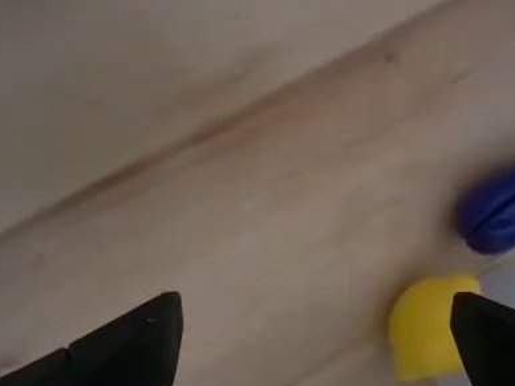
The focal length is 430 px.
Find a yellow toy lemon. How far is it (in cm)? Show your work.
Location: (426, 354)
Endpoints: (430, 278), (443, 373)
Span in pixels = √((443 − 430)² + (373 − 278)²) = 96 px
Real span ≈ 4.5 cm
Depth = focal length × real span ÷ span in pixels = 430 × 4.5 ÷ 96 = 20.2 cm
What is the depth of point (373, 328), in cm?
23.1
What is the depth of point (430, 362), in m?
0.201
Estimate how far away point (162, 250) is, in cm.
16.9
